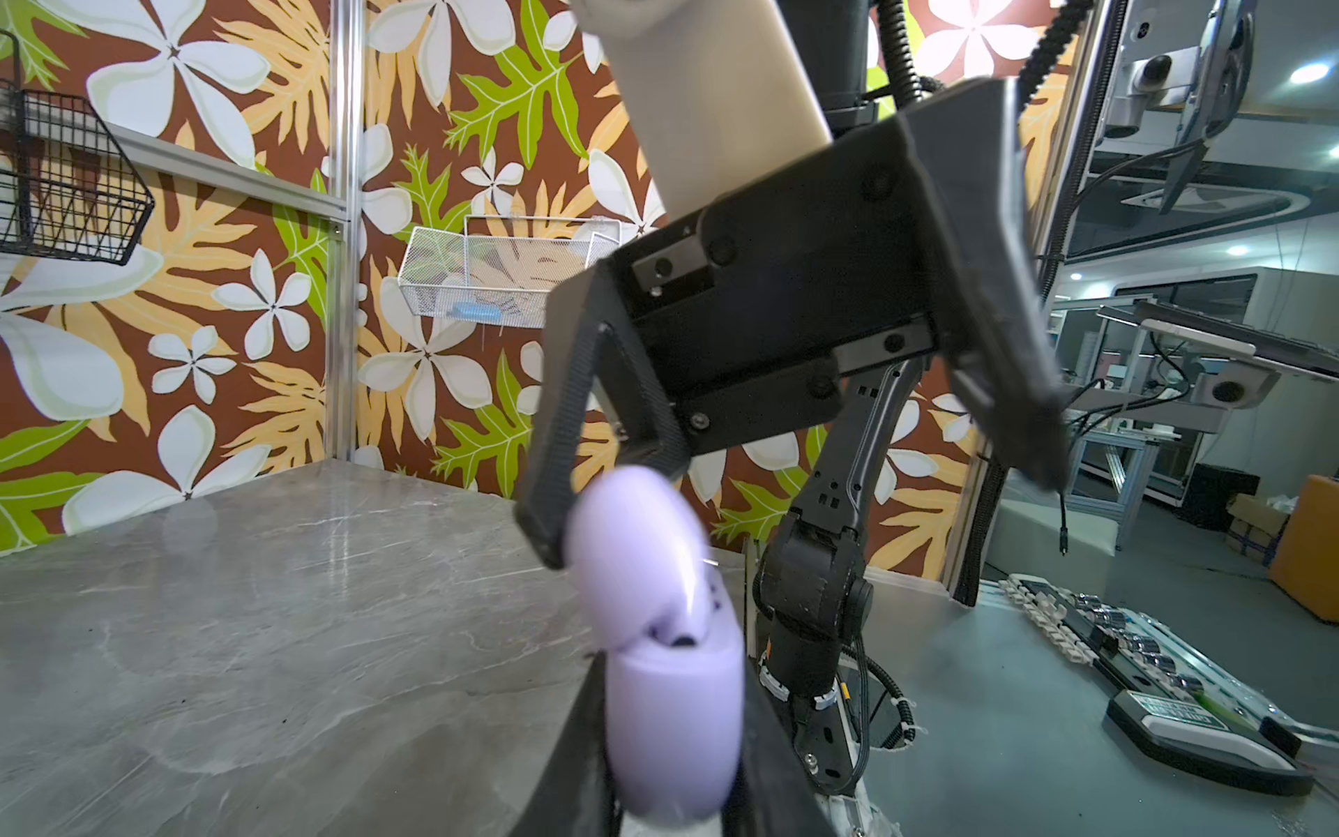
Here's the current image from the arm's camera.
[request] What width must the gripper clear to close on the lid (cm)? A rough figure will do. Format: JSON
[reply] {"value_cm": 2}
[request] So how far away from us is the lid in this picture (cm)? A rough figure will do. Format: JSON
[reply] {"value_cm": 7}
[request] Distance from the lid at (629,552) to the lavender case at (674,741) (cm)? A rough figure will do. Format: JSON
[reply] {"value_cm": 2}
